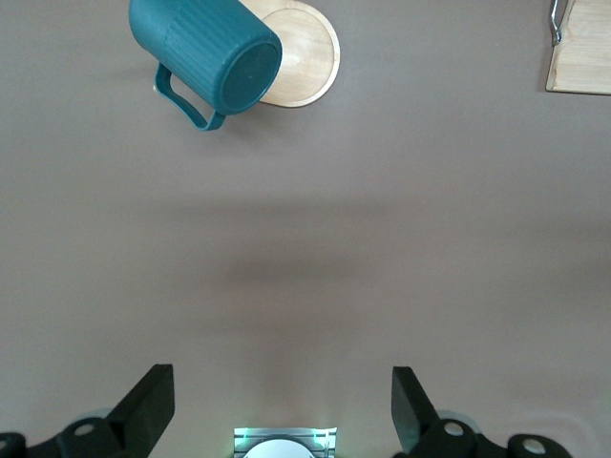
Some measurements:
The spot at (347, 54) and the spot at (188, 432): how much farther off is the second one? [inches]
7 inches

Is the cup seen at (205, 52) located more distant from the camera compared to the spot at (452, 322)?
no

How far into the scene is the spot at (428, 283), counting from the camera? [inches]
25 inches

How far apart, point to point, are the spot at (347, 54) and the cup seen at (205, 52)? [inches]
12 inches

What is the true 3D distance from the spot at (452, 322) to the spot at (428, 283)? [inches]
4 inches

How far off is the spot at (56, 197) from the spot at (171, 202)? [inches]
7 inches

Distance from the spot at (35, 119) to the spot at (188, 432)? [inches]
23 inches

